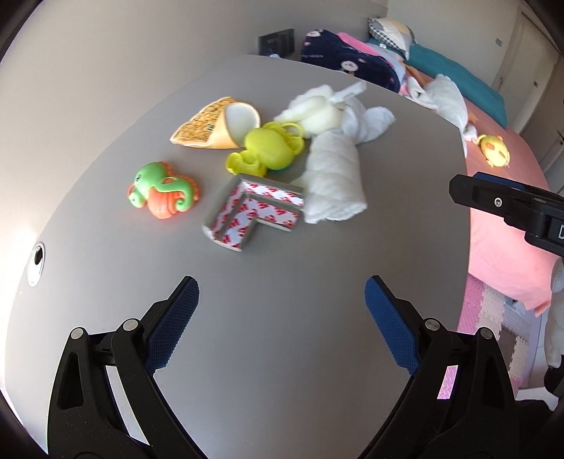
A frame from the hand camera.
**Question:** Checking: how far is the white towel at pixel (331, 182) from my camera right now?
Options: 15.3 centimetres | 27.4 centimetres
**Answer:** 15.3 centimetres

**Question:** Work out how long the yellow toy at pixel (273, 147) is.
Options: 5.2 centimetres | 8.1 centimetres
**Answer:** 8.1 centimetres

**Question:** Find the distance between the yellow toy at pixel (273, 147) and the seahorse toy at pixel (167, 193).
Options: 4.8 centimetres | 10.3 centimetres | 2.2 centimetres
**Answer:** 10.3 centimetres

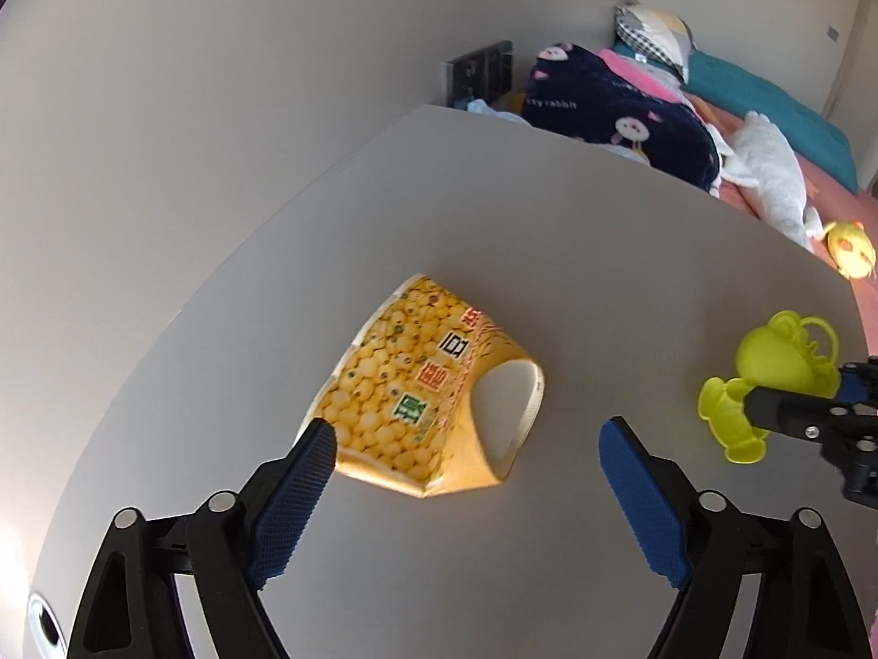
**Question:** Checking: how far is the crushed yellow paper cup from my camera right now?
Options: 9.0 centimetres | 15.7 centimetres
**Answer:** 15.7 centimetres

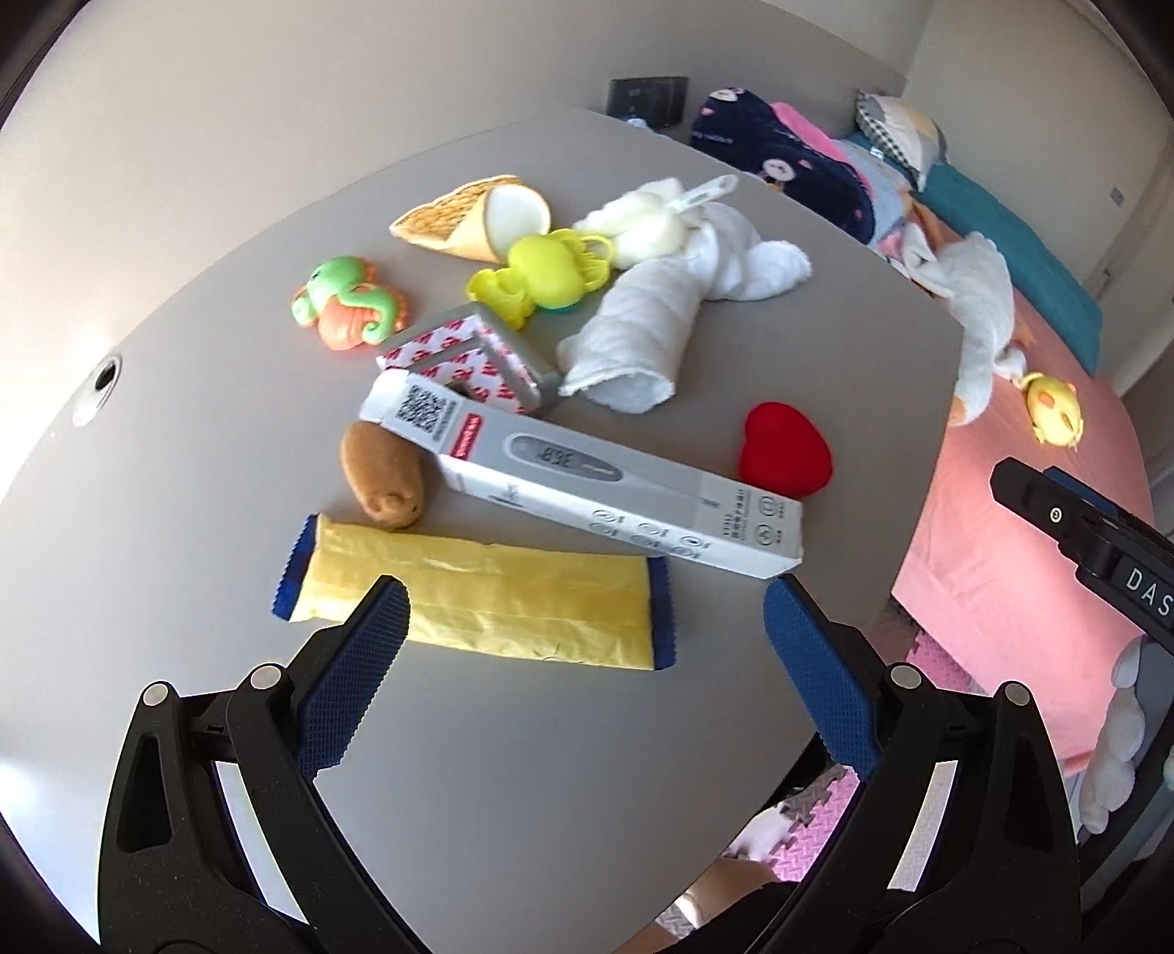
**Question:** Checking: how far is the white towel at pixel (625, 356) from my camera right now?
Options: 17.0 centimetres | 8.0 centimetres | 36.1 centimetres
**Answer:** 17.0 centimetres

